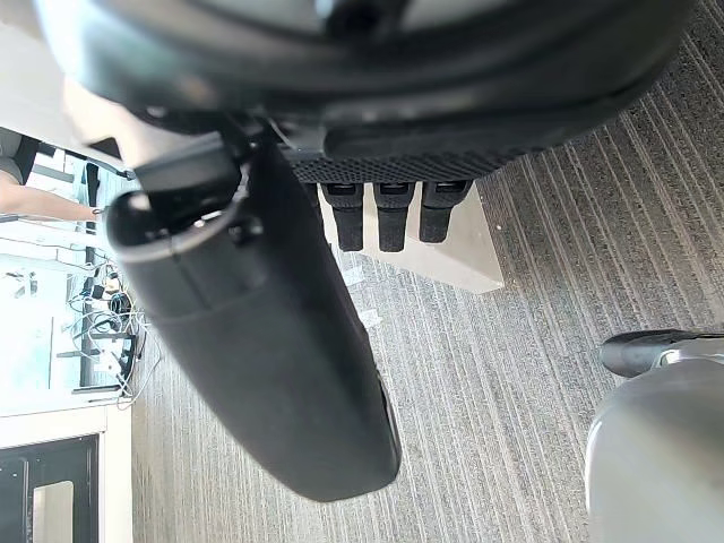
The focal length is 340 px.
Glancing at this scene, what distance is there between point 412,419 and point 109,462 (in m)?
1.28

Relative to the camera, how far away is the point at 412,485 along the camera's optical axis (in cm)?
69.3

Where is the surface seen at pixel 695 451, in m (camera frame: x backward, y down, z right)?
(-0.127, 0.068, 0.126)

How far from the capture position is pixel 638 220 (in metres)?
0.53

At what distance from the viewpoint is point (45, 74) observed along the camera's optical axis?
0.382 ft

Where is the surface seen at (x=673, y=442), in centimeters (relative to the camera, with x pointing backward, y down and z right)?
(-13.4, 6.7, 12.3)

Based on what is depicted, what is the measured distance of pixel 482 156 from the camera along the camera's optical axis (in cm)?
7.0

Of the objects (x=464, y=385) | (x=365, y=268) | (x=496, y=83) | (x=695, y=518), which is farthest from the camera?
(x=365, y=268)

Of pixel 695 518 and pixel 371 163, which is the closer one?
pixel 371 163

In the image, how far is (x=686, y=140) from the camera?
0.50 meters

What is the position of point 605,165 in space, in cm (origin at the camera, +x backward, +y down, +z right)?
(-56.1, -18.1, 39.7)

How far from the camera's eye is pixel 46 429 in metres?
1.20

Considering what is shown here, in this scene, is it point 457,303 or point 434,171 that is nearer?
point 434,171

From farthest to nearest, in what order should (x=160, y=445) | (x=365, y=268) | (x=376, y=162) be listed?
(x=160, y=445)
(x=365, y=268)
(x=376, y=162)

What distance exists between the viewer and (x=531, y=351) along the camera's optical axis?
595 millimetres

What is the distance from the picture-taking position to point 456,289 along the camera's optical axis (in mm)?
693

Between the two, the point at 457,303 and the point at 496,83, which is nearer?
the point at 496,83

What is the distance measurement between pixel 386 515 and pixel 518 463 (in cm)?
31.4

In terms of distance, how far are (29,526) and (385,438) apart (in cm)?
169.1

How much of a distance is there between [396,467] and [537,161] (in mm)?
679

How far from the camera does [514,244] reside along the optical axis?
2.077 ft

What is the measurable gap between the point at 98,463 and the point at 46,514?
0.661 feet

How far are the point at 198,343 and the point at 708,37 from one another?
2.623ft
